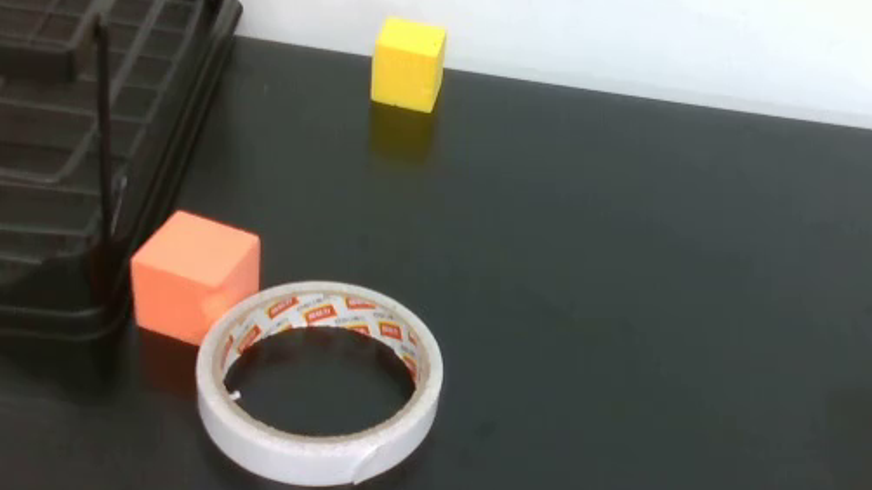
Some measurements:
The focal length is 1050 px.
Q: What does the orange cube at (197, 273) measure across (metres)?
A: 0.05 m
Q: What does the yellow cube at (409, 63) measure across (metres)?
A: 0.04 m
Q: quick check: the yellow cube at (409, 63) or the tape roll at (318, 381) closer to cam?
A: the tape roll
